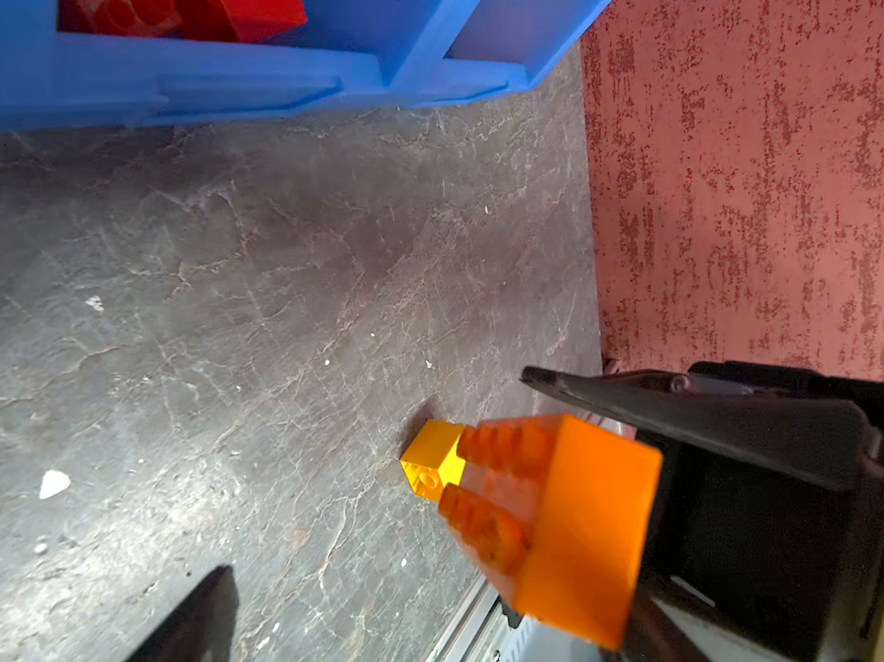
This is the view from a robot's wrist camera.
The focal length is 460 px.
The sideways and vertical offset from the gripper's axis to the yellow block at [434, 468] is 1.6 centimeters to the right and 11.6 centimeters down.
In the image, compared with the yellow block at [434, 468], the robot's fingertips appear lower.
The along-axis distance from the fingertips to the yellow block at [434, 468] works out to 15.9 centimeters.
